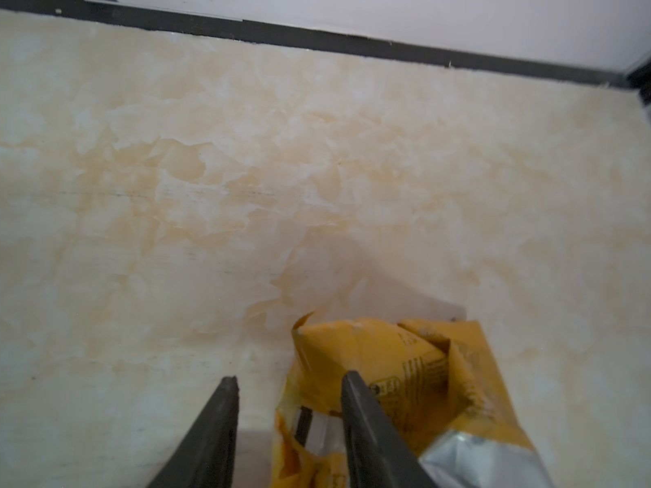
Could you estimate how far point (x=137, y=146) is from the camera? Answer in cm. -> 16.1 cm
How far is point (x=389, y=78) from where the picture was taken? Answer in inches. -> 9.1 in
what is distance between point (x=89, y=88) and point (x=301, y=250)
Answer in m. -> 0.176 m
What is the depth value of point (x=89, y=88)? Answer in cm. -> 16.1 cm
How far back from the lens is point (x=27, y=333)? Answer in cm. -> 12.5 cm
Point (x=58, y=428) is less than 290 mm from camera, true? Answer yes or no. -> yes
